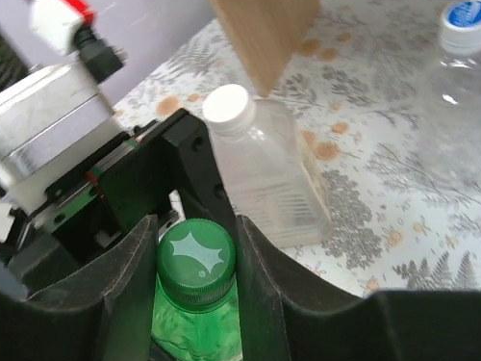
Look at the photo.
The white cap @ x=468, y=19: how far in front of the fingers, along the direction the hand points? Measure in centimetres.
~16.4 centimetres
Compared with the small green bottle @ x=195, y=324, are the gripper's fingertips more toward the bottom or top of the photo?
Top
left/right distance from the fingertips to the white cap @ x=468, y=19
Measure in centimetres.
Right: 18.3 centimetres
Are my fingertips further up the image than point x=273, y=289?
Yes
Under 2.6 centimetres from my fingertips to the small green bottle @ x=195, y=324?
No
